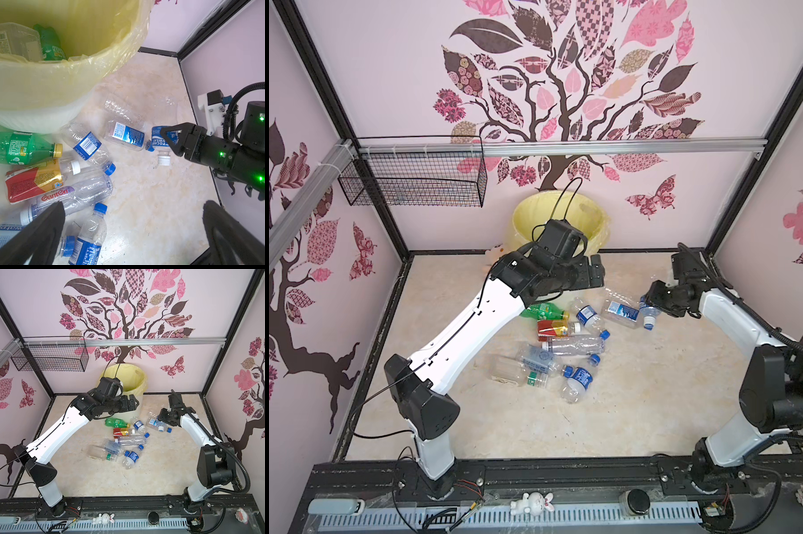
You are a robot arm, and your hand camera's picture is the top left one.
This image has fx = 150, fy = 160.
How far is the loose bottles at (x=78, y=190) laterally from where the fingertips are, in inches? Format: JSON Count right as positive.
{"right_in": -4.5}
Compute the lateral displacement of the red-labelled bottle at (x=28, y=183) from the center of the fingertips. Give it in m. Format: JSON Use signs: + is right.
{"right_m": -0.193}
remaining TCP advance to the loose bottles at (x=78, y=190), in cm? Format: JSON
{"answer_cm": 16.8}
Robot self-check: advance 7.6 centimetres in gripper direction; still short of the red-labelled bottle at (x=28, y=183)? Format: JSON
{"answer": true}
